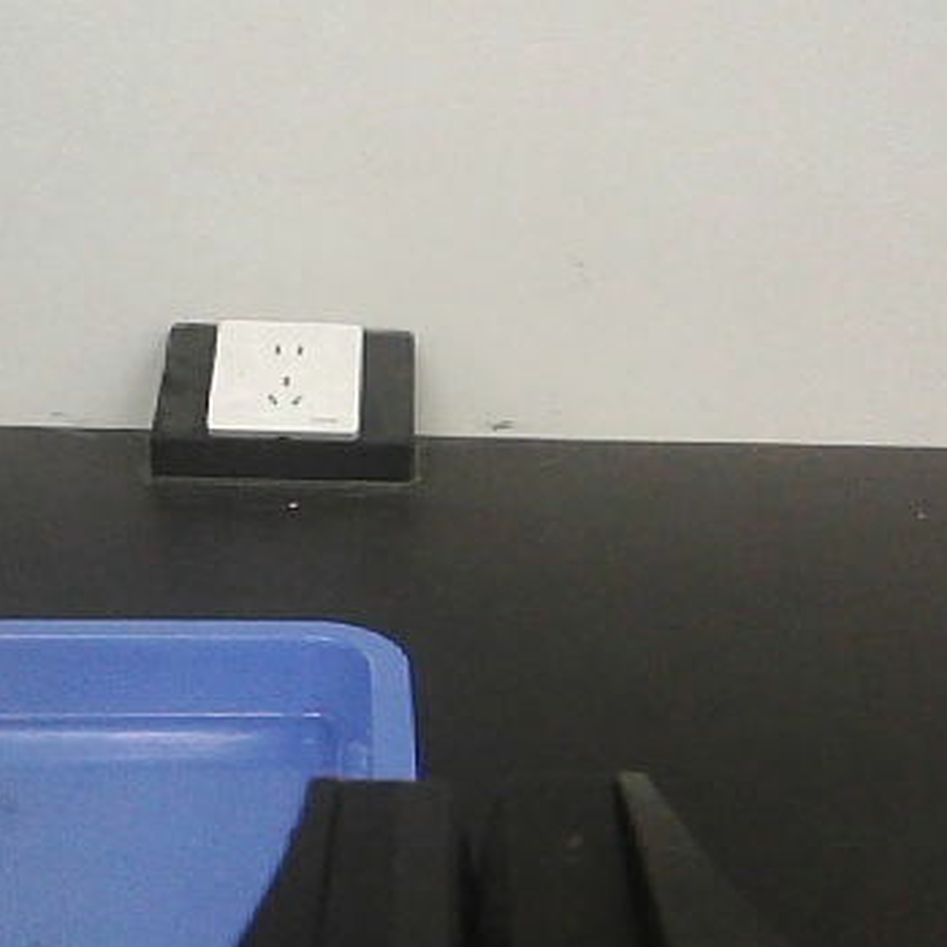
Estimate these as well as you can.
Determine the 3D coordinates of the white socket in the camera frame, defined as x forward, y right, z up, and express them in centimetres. [78.1, -11.1, 8.2]
